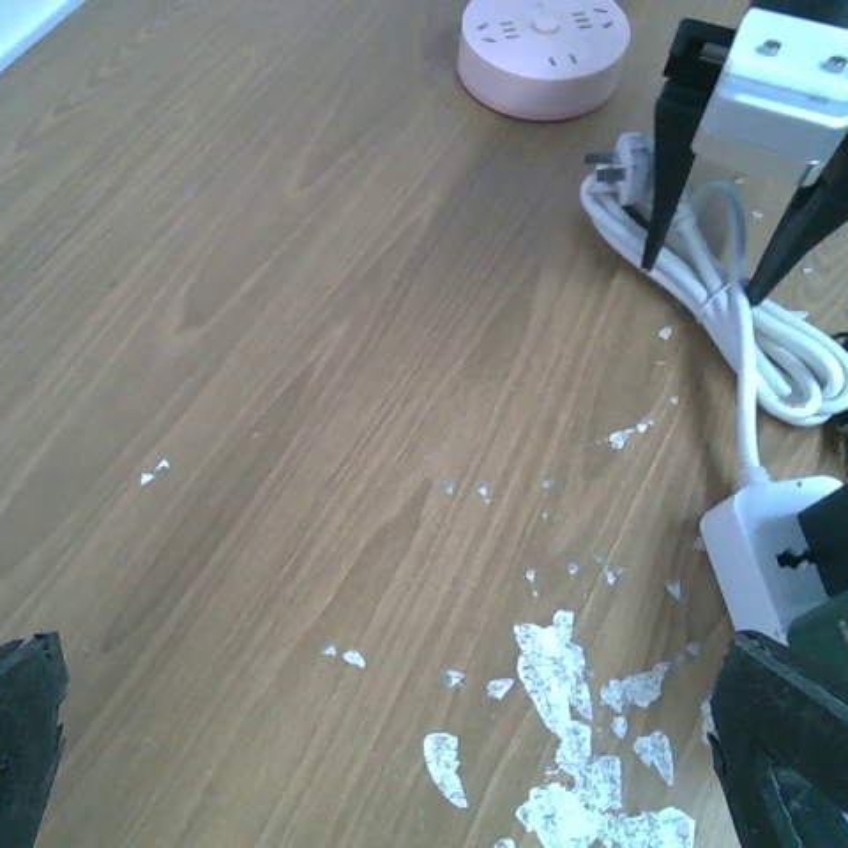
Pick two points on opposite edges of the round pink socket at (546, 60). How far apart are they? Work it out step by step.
True size ≈ 9.5 cm
Edge pixels: (458, 60), (622, 60)
Apparent size = 622 - 458 = 164 px
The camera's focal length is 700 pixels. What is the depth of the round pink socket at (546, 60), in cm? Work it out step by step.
Distance = focal length × true size / apparent size = 700 × 9.5 / 164 = 40.5 cm
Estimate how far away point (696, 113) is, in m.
0.271
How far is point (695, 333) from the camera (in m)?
0.345
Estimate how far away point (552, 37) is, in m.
0.406
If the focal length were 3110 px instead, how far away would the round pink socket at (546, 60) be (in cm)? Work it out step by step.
Distance = focal length × true size / apparent size = 3110 × 9.5 / 164 = 180.2 cm
